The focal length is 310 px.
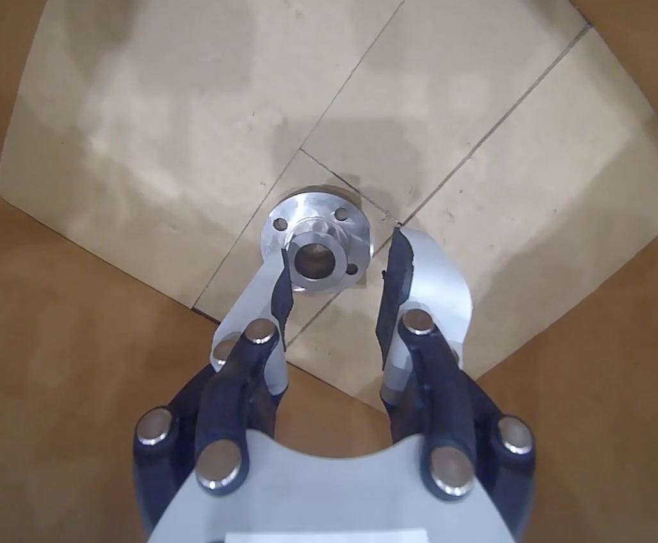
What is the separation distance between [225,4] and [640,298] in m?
0.231

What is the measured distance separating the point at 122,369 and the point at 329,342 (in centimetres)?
10.6

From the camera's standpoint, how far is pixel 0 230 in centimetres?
13.9

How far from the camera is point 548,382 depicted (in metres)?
0.158

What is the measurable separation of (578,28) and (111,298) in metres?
0.244

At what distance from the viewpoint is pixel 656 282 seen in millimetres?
136

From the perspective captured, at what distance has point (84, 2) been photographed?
11.3 cm

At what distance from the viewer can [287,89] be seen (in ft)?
0.420

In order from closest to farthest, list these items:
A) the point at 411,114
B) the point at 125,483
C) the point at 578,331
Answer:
the point at 125,483 < the point at 411,114 < the point at 578,331

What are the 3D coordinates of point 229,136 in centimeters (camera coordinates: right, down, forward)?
(-4.7, -6.1, 13.8)

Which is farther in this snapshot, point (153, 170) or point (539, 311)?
point (539, 311)

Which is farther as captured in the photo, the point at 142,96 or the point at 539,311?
the point at 539,311

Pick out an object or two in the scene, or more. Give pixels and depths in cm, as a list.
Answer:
- flange [318, 236]: 13.7 cm

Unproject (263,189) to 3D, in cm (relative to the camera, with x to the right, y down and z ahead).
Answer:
(-3.3, -3.9, 14.8)

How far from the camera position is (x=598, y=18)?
0.099 meters

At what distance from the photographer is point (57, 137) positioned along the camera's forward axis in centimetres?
14.0

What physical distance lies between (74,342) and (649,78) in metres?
0.259

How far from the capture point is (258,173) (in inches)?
5.73
